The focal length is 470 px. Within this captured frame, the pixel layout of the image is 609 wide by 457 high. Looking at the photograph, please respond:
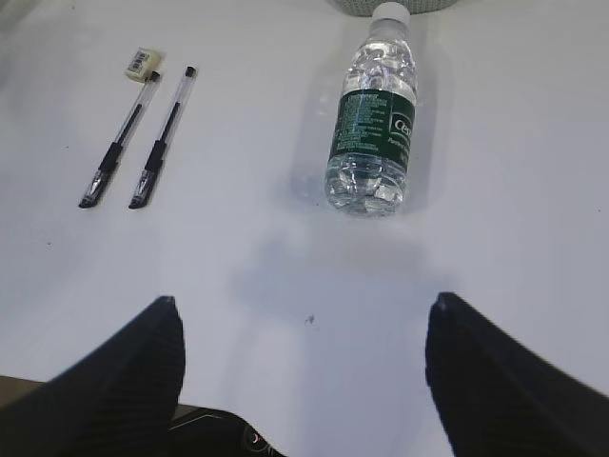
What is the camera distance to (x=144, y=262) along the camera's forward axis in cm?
40.9

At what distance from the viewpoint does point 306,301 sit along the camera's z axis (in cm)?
36.7

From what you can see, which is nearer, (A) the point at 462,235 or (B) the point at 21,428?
(B) the point at 21,428

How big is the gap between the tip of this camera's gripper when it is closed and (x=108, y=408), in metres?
0.05

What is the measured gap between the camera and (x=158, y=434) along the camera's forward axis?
0.334 feet

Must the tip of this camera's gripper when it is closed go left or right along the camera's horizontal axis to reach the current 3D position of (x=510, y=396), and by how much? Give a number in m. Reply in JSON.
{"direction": "right", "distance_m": 0.034}

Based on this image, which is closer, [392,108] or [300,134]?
[392,108]

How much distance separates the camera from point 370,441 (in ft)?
1.07

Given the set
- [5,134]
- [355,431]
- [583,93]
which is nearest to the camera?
[355,431]

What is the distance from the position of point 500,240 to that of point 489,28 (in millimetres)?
190

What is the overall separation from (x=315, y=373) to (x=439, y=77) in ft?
0.87

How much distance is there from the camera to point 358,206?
1.166ft

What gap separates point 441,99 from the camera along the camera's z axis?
397 mm

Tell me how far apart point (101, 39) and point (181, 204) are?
0.23 meters

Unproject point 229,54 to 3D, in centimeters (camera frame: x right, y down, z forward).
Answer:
(-7.5, -15.4, 46.1)

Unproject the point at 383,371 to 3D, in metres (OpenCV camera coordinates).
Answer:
(0.055, 0.116, 0.338)

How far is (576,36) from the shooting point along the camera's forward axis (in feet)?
1.27

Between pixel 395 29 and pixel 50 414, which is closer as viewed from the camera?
pixel 50 414

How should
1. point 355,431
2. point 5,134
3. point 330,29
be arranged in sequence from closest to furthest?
point 355,431
point 330,29
point 5,134

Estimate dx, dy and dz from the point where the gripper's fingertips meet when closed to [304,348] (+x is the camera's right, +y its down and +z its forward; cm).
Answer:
(-0.1, 7.9, 23.4)

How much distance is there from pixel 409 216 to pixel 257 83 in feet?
0.64

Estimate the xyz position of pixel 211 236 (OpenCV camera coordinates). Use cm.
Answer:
(-8.2, 2.2, 40.3)

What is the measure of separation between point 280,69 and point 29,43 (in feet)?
1.00

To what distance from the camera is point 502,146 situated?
37.2cm

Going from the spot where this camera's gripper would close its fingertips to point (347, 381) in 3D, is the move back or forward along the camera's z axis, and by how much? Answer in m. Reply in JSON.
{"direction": "forward", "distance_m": 0.220}

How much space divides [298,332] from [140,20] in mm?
371

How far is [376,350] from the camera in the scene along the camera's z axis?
344 millimetres
